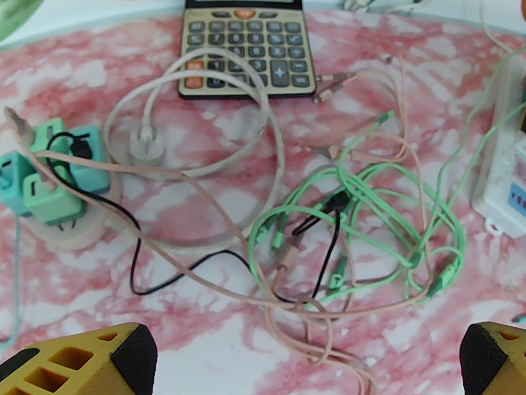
Operator: If this image were spun half a turn, would the gripper appear left of the white power strip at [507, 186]?
Robot: No.
Operator: In a selfie-style mirrored version of this photo, is the white power strip on the right side?
Robot: No.
Operator: After an up-down flip of the picture, where would the calculator sit relative to the white plug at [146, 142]: left or right?
Robot: Right.
Operator: If the calculator is towed to the left on screen, is it being pulled toward the white plug?
Robot: Yes.
